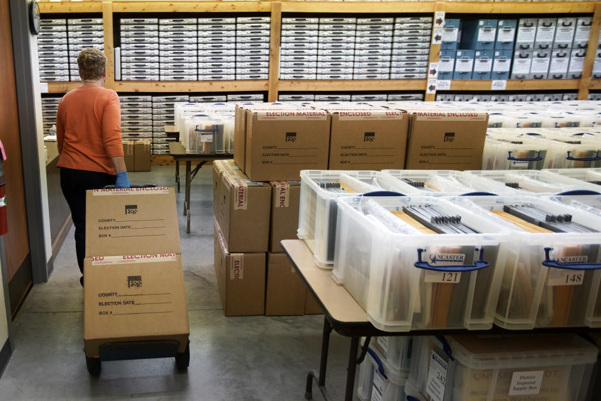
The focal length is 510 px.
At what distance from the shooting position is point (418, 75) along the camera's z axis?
633 cm

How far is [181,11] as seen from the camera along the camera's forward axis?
231 inches

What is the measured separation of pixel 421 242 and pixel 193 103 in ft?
14.8

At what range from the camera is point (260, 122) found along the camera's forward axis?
2586 millimetres

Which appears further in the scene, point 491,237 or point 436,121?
point 436,121

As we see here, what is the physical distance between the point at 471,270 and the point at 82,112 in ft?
6.83

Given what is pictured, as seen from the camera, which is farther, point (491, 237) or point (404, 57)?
point (404, 57)

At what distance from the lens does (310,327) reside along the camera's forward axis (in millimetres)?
2783

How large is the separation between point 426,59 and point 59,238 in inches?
183

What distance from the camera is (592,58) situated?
643cm

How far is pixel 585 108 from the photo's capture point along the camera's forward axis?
5082 millimetres

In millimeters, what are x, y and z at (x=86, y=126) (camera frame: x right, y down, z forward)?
(-1092, -374, 2594)

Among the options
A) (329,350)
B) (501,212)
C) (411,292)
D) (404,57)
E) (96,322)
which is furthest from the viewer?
(404,57)

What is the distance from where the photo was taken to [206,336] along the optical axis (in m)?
2.63

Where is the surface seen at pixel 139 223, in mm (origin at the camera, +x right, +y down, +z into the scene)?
(-732, 107, 2322)

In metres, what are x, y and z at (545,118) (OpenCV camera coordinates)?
(1.97, -0.66, 4.11)

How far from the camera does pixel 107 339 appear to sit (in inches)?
82.1

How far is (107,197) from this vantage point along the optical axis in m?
2.33

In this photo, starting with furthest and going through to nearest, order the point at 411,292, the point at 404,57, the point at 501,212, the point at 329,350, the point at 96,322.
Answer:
the point at 404,57, the point at 329,350, the point at 96,322, the point at 501,212, the point at 411,292

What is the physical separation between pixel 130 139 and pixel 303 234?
4.69 meters

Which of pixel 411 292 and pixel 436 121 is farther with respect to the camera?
pixel 436 121

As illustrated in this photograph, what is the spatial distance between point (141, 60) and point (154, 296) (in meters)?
4.46

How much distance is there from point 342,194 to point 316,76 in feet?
15.4
